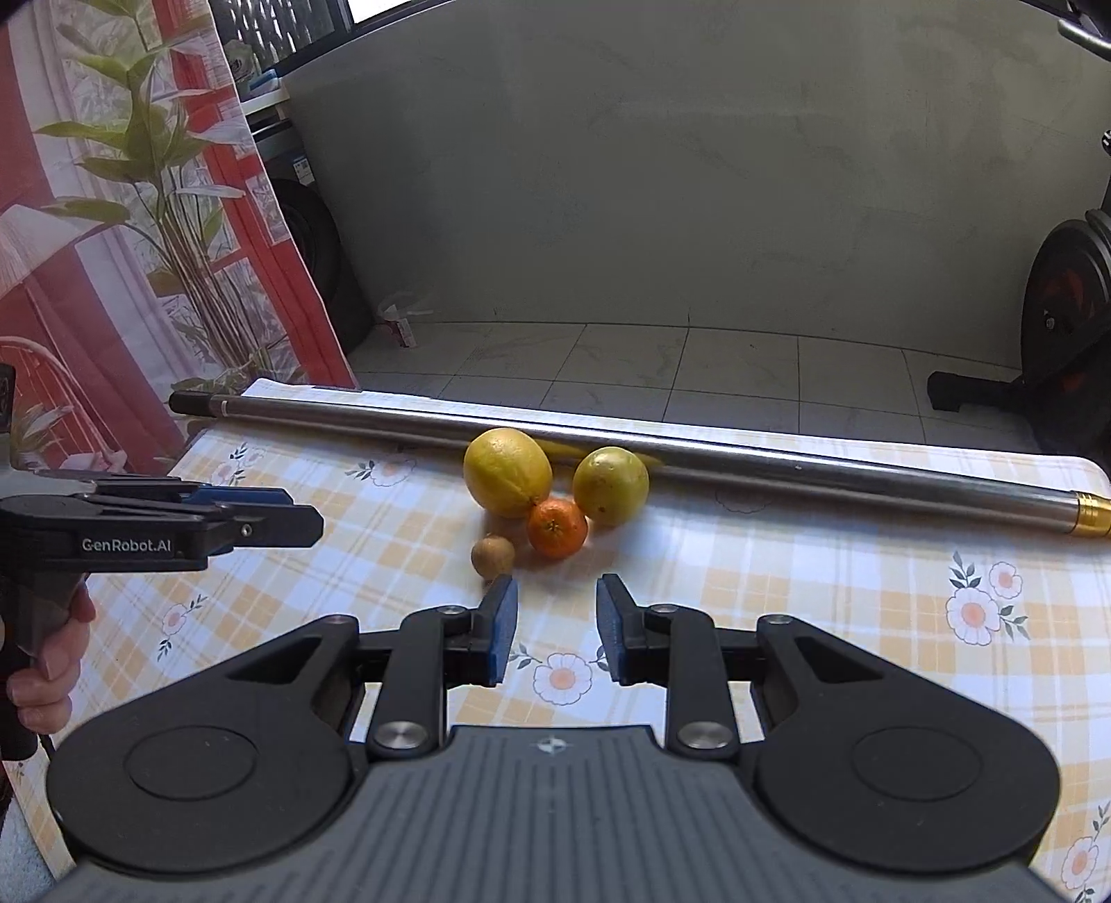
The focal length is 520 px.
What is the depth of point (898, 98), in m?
0.698
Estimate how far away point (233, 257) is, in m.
0.757
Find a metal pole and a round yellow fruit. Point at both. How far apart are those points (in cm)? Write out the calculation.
Metal pole: pixel (804, 474), depth: about 29.2 cm
Round yellow fruit: pixel (507, 471), depth: about 31.0 cm
Offset in the image plane: about 18.2 cm
Depth offset = 31.0 - 29.2 = 1.8 cm
Total distance = sqrt(offset in the image plane^2 + depth offset^2) = sqrt(18.2^2 + 1.8^2) = 18.3 cm
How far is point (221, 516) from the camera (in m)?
0.167
